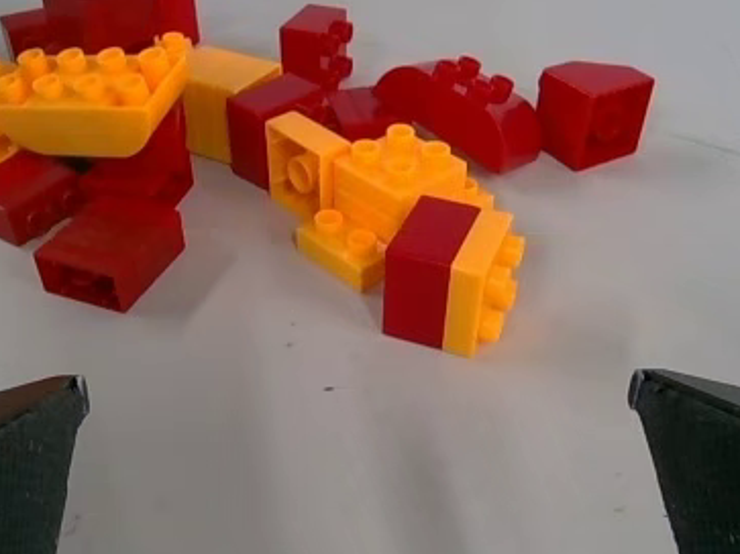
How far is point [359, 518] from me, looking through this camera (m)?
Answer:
0.182 m
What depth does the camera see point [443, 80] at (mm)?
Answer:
297 mm
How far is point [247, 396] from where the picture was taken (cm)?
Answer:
21.3 cm
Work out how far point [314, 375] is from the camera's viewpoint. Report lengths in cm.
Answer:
22.0 cm
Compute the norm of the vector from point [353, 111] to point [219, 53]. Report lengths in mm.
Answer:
54 mm
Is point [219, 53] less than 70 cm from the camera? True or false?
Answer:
true
